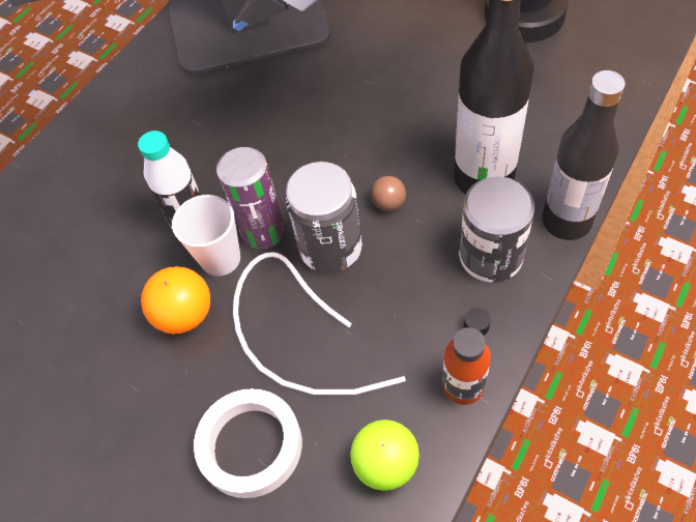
Comparing the can @ (495,228) and the ball @ (387,194), the smaller distance from the camera belongs to the can.
Comparing pixel (395,512) and pixel (527,24), the smaller distance from the camera belongs to pixel (395,512).
Comparing pixel (563,6) and the bottle @ (466,367), the smaller distance from the camera belongs to the bottle @ (466,367).
